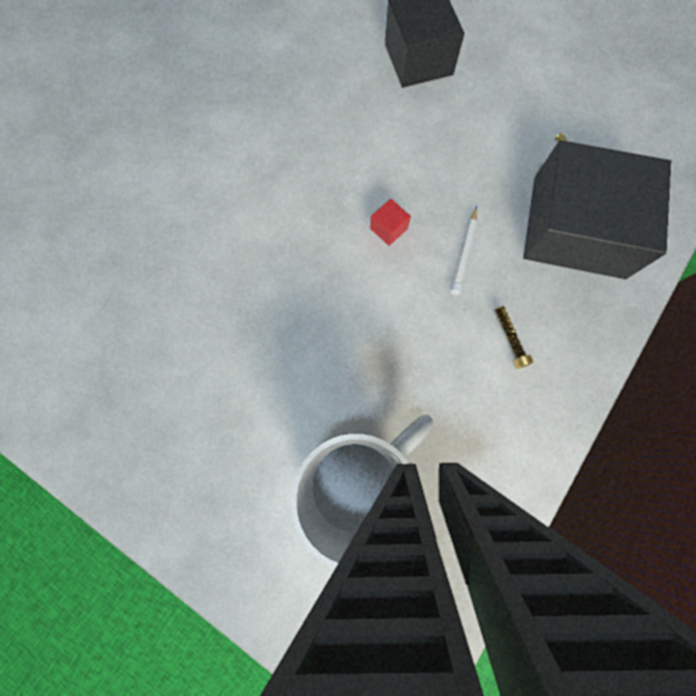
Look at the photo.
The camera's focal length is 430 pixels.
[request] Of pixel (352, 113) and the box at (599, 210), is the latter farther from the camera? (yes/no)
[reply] no
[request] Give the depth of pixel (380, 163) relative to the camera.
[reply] 42.6 cm
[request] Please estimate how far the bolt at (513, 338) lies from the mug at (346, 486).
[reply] 19.0 cm
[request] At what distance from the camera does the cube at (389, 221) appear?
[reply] 38.1 cm
